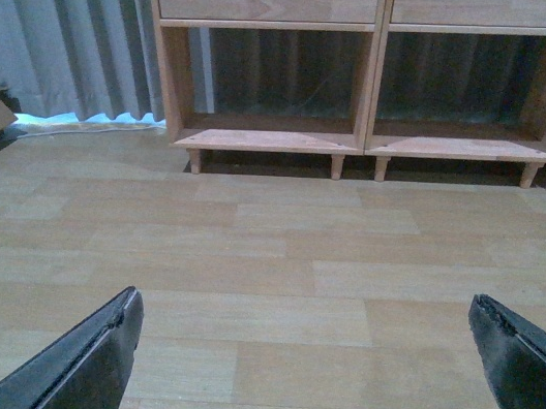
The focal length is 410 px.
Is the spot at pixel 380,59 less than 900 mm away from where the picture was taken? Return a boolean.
false
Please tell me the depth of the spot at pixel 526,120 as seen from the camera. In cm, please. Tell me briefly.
The spot at pixel 526,120 has a depth from the camera of 148.3 cm.
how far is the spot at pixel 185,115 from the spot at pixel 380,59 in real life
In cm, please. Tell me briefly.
From the spot at pixel 380,59 to the spot at pixel 185,115 it is 66.1 cm.
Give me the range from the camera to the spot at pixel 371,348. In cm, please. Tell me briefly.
The spot at pixel 371,348 appears at a camera distance of 74.3 cm.
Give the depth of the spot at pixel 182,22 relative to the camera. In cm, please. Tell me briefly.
In this image, the depth of the spot at pixel 182,22 is roughly 109.3 cm.
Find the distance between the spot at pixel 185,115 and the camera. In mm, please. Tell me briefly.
The range from the camera to the spot at pixel 185,115 is 1422 mm.
